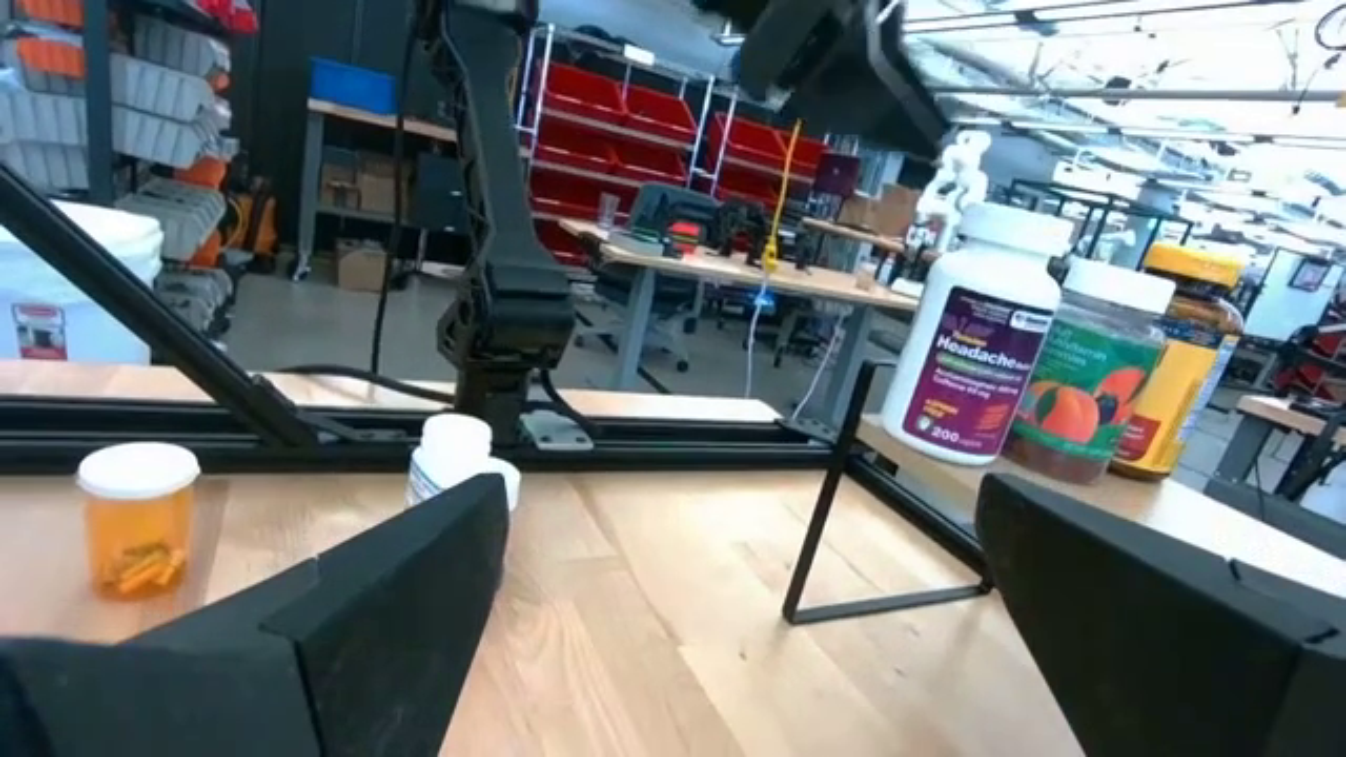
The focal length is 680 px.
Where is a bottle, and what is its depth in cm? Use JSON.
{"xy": [1204, 322], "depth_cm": 38.4}
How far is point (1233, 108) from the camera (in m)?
4.507
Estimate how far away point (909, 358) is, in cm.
36.6
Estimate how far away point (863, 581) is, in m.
0.507
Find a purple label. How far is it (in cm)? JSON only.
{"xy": [993, 329], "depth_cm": 33.6}
